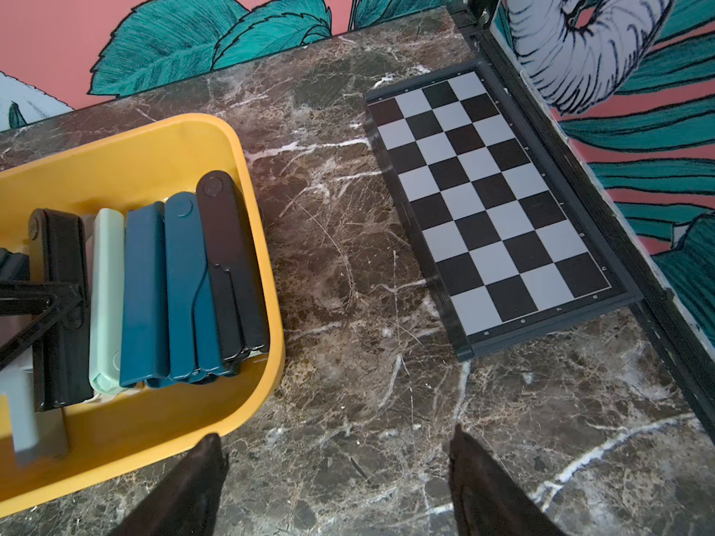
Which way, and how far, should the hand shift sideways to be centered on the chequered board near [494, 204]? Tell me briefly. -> About 13.1 cm right.
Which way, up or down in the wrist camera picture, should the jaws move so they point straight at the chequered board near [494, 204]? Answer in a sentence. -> Shift up.
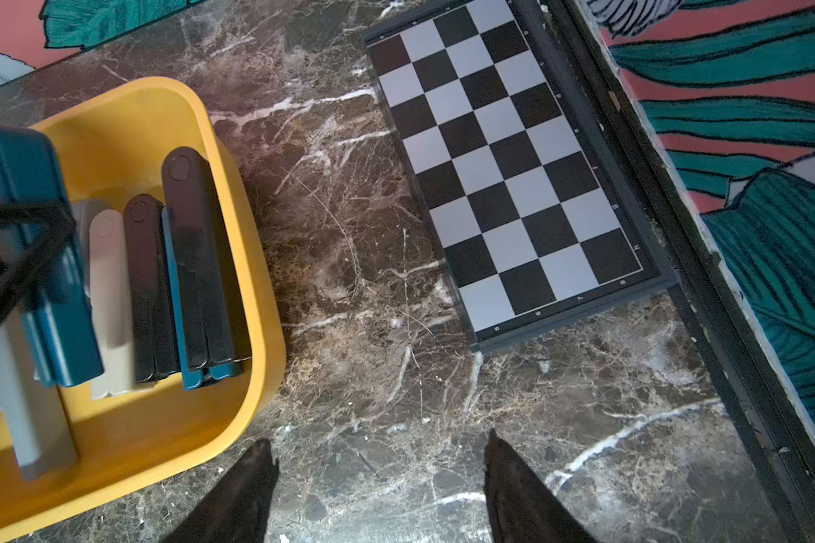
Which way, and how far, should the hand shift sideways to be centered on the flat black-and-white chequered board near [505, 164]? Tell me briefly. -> About 8.9 cm right.
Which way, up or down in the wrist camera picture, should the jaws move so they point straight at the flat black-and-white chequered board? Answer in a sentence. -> Shift up.
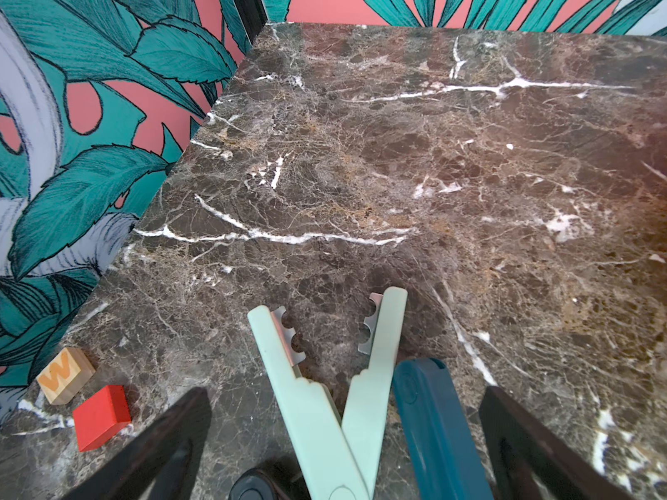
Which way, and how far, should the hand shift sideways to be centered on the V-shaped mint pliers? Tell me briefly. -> About 1.1 cm left.
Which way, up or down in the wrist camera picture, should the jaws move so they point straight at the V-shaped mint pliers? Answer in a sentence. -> Shift down.
